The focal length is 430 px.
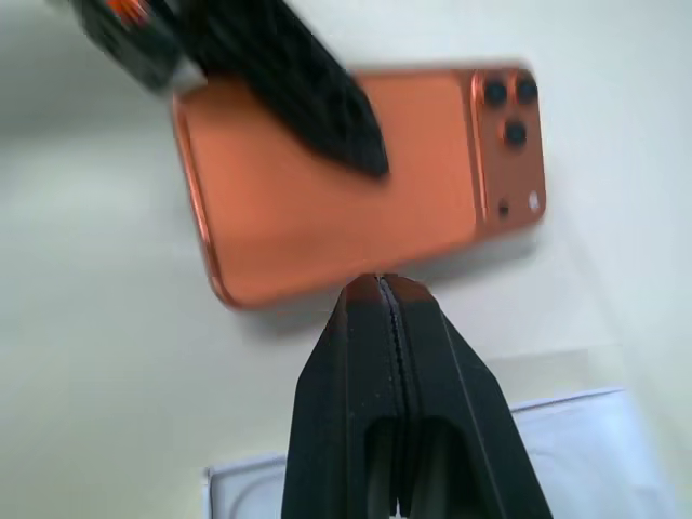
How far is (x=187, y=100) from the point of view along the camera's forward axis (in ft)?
0.45

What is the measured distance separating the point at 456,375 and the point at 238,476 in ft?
0.35

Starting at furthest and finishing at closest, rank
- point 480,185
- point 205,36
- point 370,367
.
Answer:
point 480,185 > point 205,36 > point 370,367

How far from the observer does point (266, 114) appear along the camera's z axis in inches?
5.63

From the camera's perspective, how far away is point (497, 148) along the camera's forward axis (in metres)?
0.19

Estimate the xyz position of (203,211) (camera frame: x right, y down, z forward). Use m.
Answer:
(-0.044, -0.015, 0.138)

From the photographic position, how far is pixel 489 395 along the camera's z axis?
63 mm

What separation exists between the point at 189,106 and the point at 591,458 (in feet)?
0.70

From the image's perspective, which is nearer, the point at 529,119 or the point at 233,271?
the point at 233,271

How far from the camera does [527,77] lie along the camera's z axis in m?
0.19

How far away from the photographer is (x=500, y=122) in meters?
0.19

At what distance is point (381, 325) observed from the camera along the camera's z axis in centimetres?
7.1

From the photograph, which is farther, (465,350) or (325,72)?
(325,72)

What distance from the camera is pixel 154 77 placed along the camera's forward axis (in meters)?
0.14

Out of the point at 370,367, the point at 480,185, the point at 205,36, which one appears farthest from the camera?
the point at 480,185

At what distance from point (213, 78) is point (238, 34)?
0.02m

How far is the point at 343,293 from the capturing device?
8.2 centimetres

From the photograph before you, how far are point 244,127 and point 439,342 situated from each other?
0.343ft

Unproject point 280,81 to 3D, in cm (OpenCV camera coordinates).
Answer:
(-1.9, -5.6, 13.4)

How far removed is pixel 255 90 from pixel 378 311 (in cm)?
9.7

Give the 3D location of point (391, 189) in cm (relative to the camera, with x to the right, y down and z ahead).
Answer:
(2.0, -2.6, 16.4)

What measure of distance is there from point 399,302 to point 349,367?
18 millimetres

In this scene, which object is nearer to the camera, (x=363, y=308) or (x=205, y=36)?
(x=363, y=308)
